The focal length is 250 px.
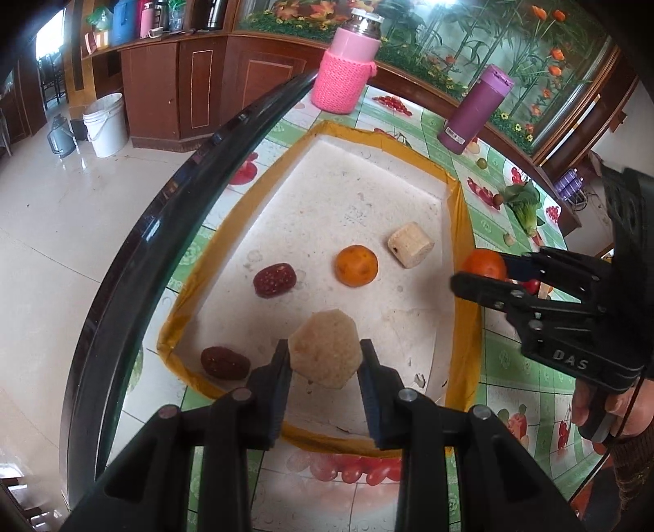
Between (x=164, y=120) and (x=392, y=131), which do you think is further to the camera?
(x=164, y=120)

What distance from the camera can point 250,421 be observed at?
67 millimetres

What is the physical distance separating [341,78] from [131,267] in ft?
1.157

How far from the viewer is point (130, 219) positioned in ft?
3.002

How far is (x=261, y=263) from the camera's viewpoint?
0.182 metres

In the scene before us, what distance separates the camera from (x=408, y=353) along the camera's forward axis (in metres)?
0.183

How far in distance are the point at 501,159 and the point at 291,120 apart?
531 millimetres

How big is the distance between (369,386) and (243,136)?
0.891ft

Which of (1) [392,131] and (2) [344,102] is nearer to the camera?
(2) [344,102]

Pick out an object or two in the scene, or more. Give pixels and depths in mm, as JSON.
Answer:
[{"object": "pink knit-covered jar", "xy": [348, 68], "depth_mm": 257}, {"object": "beige cut fruit chunk", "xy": [326, 353], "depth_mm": 95}, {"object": "purple bottle", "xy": [476, 109], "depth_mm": 318}, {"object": "yellow-rimmed tray", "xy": [464, 229], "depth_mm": 224}]

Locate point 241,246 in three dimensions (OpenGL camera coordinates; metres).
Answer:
(-0.062, 0.027, -0.183)

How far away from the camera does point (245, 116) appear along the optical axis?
270 millimetres

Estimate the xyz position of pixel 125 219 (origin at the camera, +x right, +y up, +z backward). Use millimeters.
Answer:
(-957, 300, -906)

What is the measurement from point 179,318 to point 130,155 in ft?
5.517

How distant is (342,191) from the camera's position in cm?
24.4

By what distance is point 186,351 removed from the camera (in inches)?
5.36

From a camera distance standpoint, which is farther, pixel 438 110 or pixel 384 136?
pixel 438 110

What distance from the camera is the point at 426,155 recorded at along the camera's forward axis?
358 mm
